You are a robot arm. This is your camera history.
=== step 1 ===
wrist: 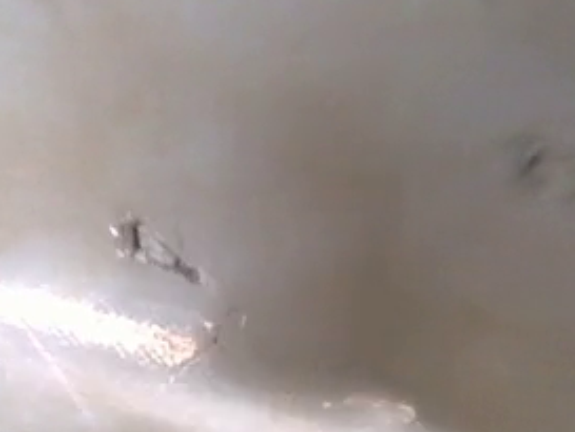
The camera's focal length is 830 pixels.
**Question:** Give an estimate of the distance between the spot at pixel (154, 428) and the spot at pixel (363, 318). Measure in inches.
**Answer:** about 1.4 inches

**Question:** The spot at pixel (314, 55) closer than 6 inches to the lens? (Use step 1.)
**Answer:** yes

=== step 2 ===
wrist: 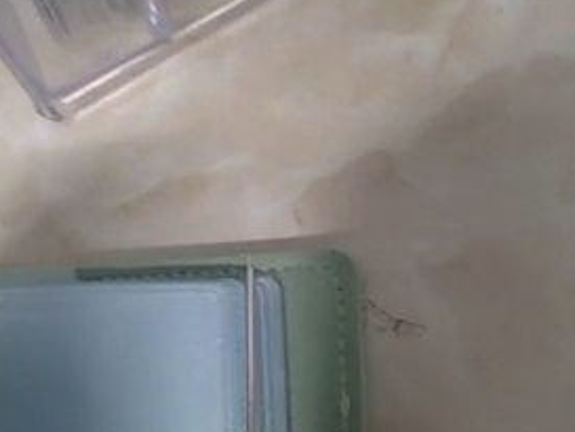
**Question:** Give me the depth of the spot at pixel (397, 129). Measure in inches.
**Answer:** about 6.0 inches

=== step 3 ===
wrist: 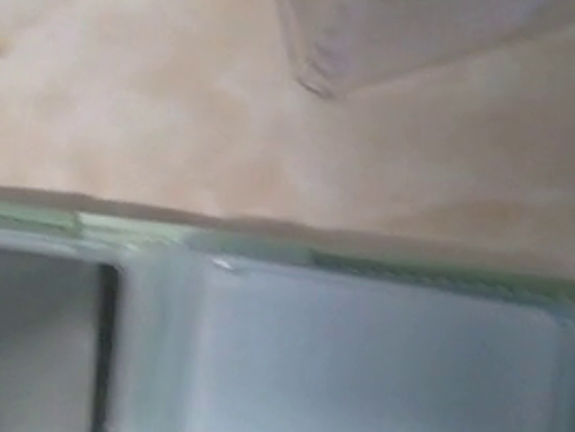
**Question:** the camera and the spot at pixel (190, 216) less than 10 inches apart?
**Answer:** yes

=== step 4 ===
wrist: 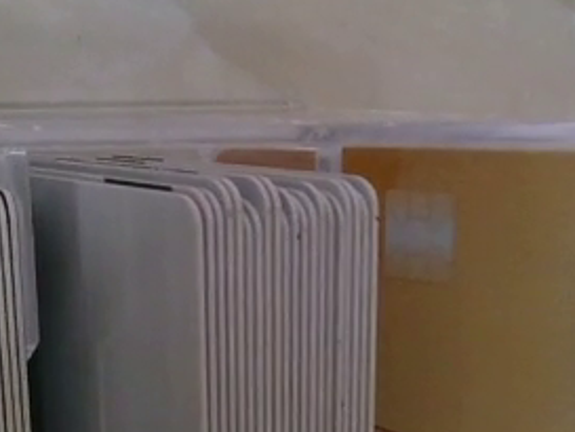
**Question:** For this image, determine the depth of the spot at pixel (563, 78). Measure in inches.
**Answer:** about 6.2 inches

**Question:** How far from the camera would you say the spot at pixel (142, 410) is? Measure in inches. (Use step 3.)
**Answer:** about 5.9 inches

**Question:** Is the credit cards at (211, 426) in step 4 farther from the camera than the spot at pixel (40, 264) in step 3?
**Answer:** no

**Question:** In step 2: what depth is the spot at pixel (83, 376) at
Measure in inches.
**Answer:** about 6.2 inches

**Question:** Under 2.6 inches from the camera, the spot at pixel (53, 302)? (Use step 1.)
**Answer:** no

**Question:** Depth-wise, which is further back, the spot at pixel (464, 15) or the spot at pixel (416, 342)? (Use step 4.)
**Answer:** the spot at pixel (464, 15)

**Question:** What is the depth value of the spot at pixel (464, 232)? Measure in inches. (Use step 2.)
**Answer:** about 5.8 inches

